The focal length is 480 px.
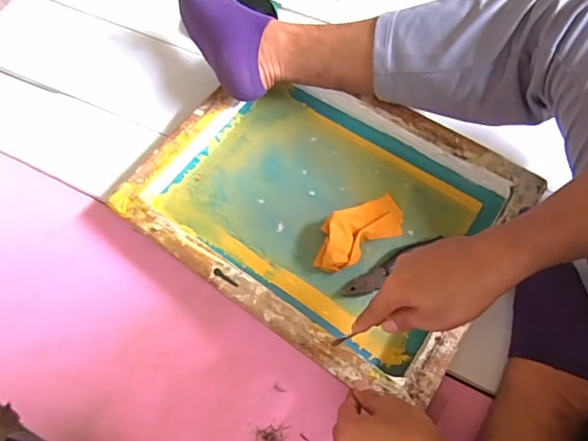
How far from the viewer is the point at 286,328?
21.29 inches

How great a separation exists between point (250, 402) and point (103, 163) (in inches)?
15.42

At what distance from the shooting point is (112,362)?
1.814ft

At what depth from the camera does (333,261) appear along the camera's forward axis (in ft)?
1.949

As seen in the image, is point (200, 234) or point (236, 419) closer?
point (236, 419)

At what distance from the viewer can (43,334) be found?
0.561 metres

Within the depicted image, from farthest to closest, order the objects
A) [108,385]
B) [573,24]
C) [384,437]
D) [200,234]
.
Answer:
1. [200,234]
2. [108,385]
3. [573,24]
4. [384,437]

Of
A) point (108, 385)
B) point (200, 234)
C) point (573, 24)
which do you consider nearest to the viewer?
point (573, 24)

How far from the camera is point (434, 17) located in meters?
0.567

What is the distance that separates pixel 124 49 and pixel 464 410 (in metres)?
0.712

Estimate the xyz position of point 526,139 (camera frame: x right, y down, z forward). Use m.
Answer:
(0.353, -0.122, 0.726)

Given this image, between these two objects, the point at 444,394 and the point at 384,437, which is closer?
the point at 384,437

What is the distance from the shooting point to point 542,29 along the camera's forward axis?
1.664 ft

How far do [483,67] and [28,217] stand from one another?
604 mm

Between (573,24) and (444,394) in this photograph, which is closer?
(573,24)

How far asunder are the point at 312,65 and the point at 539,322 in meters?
0.417

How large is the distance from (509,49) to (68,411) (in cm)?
62.8

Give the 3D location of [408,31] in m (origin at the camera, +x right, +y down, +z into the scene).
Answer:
(0.139, -0.229, 0.578)

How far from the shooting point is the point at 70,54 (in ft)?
2.526

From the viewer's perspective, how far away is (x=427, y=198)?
64.5cm

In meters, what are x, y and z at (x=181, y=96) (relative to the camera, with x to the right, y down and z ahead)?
(-0.170, -0.188, 0.726)

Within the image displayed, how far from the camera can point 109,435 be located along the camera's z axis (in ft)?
1.681

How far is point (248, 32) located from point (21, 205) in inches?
15.34
